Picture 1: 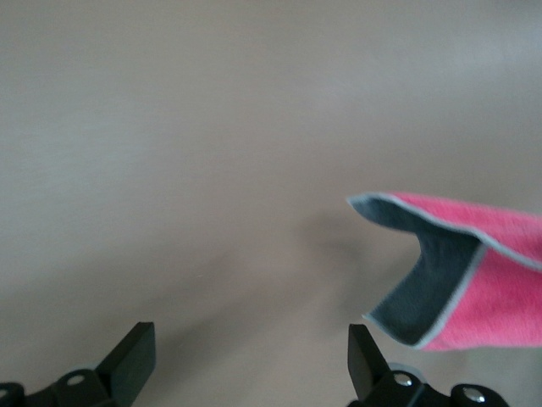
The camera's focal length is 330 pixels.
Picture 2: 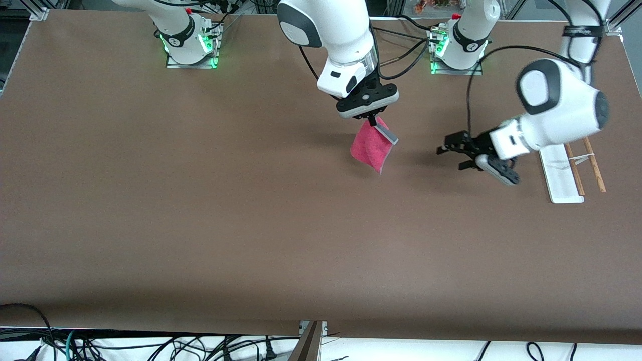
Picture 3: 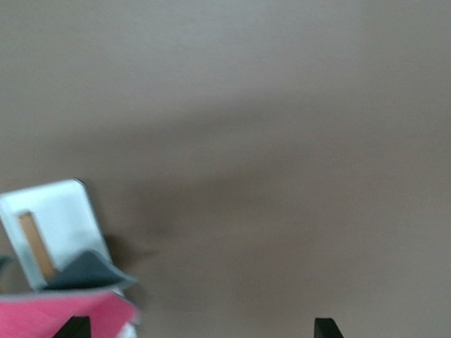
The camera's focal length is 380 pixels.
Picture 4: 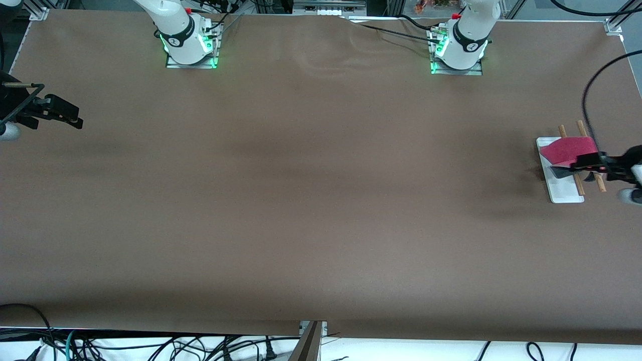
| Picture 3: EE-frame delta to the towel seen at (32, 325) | Left 17.7 cm, down 9.2 cm, forward 18.4 cm |
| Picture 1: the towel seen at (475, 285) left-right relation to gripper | Right |
